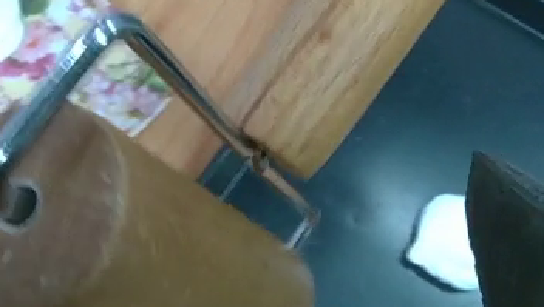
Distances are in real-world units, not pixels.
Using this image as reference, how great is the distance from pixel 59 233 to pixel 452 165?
394 mm

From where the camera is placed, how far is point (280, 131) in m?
0.120

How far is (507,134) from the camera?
1.467 feet

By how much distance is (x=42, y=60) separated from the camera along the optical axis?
453mm

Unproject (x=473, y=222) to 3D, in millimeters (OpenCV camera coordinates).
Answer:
(43, 15, 145)

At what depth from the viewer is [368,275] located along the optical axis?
424 mm

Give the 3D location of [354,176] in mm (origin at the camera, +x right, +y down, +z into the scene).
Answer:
(54, 14, 439)

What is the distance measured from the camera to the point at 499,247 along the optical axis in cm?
12.8

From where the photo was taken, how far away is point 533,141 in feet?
1.463

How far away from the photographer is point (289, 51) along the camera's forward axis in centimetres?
11.9

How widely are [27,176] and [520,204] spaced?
0.083 metres

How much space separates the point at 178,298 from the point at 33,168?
0.032m

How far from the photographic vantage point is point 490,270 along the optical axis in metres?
0.134

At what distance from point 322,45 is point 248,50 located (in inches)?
13.69

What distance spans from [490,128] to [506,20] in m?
0.083

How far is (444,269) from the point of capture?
1.349 ft

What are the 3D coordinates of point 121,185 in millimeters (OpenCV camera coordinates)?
(-17, 3, 75)
